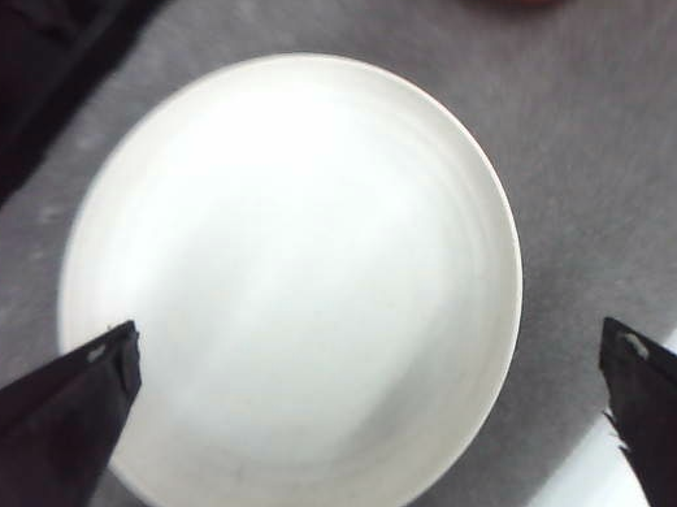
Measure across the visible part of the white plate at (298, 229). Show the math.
Actual size: about 20.4 cm
Opposite edges: (61, 281), (520, 281)
Size in pixels = 520 - 61 = 459 px
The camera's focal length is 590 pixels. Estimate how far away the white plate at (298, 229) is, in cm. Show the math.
Distance = focal length * actual size / size in pixels = 590 * 20.4 / 459 = 26.2 cm
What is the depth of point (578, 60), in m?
0.27
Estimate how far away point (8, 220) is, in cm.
32.0
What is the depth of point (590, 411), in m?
0.23
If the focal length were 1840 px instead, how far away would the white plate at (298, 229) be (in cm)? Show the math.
Distance = focal length * actual size / size in pixels = 1840 * 20.4 / 459 = 81.8 cm
